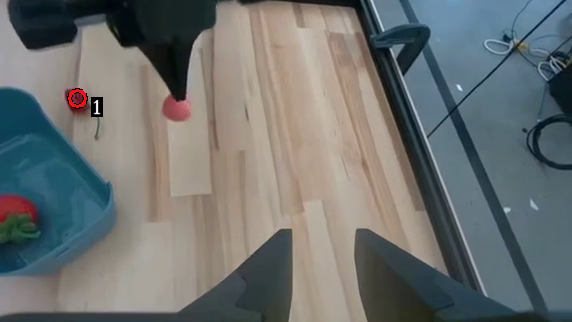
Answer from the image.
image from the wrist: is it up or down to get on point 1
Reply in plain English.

In my own camera frame, to point at point 1 I have to go up.

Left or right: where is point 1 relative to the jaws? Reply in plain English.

Point 1 lies to the gripper's left.

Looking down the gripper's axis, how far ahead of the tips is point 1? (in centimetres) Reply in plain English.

Along where the gripper points, the separation between its tips and point 1 is 25.8 centimeters.

